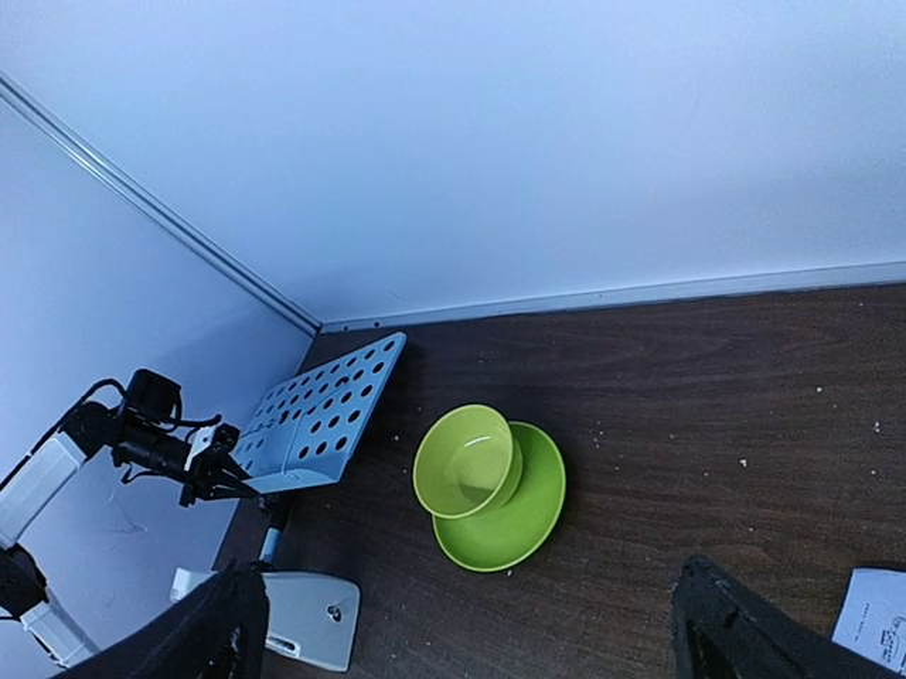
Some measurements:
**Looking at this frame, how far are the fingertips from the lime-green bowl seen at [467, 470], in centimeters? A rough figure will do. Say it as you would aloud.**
Thirty-nine centimetres

